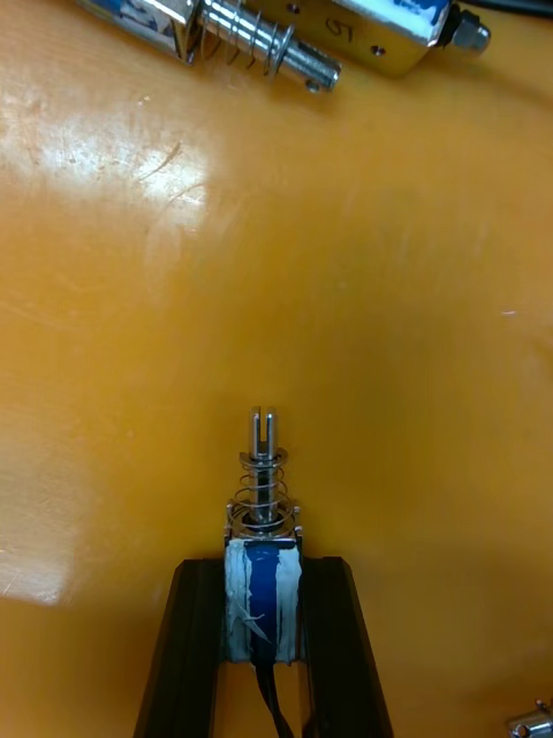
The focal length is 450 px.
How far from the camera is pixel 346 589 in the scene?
0.088 meters

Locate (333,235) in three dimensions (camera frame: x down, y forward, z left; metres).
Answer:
(-0.023, 0.085, -0.013)

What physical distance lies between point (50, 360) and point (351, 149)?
0.228 feet

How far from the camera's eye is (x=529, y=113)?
0.082 m

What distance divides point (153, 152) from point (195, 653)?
0.087m

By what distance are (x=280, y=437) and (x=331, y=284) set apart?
3.3cm

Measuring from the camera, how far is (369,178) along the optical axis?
3.29 inches

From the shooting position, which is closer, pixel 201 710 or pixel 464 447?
pixel 201 710

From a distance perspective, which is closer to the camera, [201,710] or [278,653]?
[201,710]

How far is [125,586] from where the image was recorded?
0.100 metres

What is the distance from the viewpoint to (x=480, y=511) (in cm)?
10.0

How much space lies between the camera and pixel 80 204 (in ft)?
0.268

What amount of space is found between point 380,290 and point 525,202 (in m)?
0.032

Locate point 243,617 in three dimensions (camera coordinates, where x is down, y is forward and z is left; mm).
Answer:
(51, 89, 4)

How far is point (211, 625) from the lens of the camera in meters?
0.081

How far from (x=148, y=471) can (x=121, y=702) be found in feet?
0.201

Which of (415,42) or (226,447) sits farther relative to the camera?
(226,447)

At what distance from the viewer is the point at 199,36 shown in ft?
0.240

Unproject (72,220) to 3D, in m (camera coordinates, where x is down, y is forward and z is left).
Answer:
(-0.025, 0.082, 0.035)

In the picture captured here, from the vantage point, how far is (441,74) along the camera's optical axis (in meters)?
0.080
